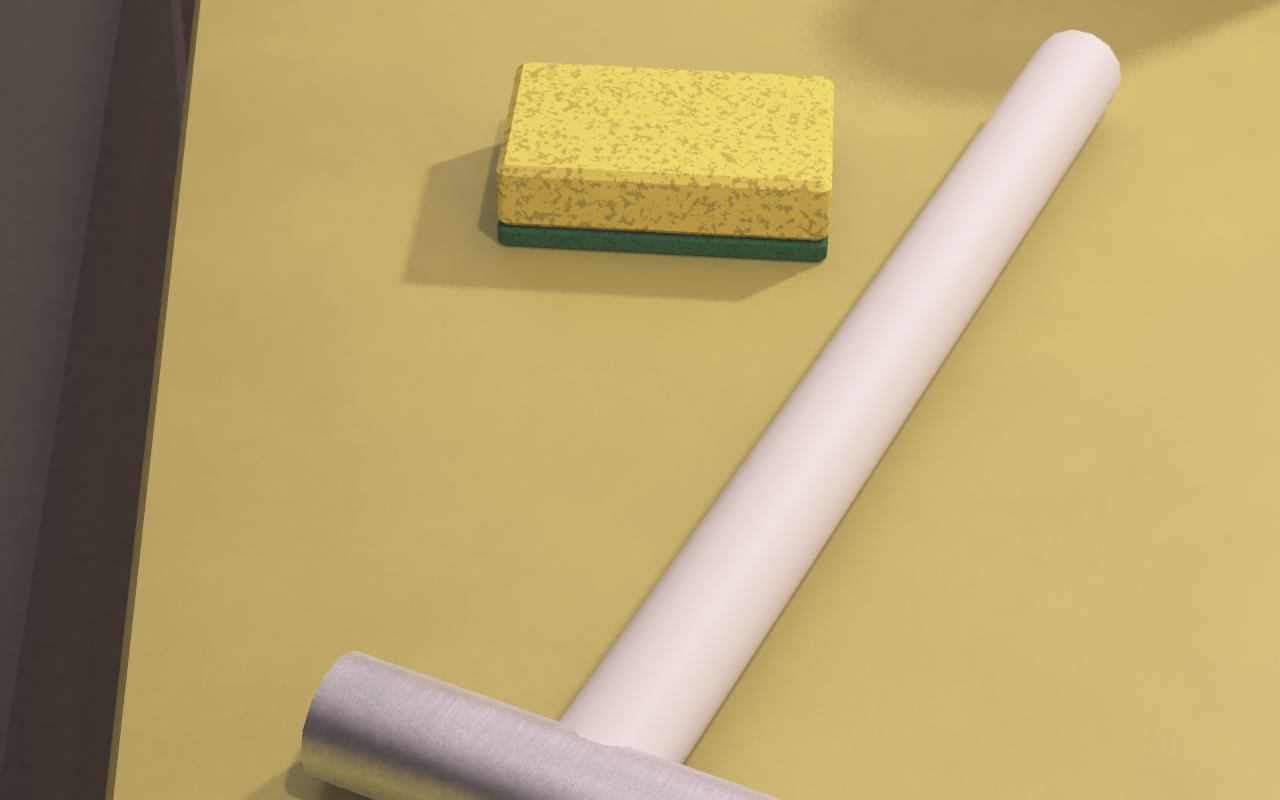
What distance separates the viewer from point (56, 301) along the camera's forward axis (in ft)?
2.240

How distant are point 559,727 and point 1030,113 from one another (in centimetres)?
25.9

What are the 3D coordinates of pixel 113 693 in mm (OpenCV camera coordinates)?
(-151, 84, 771)

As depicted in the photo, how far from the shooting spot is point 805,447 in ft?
1.945

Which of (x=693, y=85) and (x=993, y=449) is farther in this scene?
(x=693, y=85)

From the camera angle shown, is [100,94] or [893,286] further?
[100,94]

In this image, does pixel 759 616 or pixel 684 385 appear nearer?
pixel 759 616

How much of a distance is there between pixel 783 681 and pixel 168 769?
0.129 metres

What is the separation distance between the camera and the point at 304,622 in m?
0.582

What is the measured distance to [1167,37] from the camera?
0.790 m

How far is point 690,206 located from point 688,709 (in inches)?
7.36

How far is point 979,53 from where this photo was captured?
2.563ft

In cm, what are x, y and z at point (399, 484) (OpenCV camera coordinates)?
(-5.5, 1.9, 62.0)

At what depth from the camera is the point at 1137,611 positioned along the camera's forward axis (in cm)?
59.0

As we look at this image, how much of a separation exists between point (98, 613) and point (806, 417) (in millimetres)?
241

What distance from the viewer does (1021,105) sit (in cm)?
71.0

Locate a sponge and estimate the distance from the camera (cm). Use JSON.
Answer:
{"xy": [667, 162], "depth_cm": 68.7}

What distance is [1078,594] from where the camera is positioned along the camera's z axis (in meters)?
0.594
